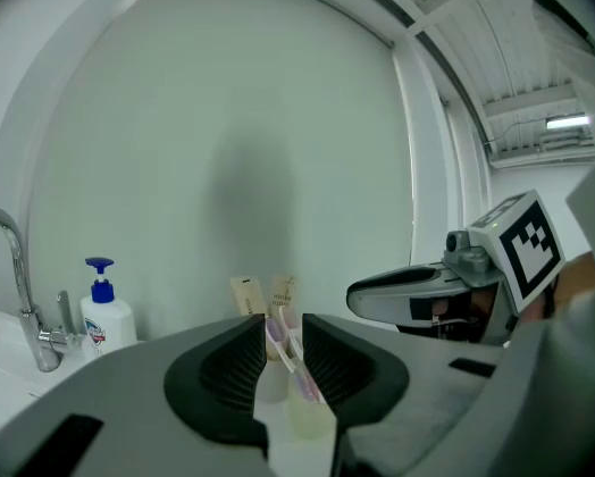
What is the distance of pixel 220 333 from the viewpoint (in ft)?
0.23

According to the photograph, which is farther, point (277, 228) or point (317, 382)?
point (277, 228)

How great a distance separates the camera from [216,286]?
0.39 m

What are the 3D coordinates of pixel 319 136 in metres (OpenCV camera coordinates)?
(0.079, -0.341, 0.525)

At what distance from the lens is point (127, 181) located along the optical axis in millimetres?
281

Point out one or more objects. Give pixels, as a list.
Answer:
- cup (308, 419)

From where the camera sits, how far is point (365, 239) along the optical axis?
2.112 ft

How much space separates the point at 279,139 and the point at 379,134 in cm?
53.2

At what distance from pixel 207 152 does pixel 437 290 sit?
489mm

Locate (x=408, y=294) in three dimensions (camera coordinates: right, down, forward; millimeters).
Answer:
(86, 44, 120)

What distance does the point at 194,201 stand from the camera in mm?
362

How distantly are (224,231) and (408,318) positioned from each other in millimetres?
397

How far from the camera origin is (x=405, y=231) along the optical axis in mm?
804

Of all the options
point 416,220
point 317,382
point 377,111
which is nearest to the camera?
point 317,382

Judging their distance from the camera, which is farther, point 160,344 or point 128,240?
point 128,240

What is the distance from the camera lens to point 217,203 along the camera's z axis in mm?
388

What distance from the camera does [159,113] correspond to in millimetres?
296

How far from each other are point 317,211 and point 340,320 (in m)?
0.46
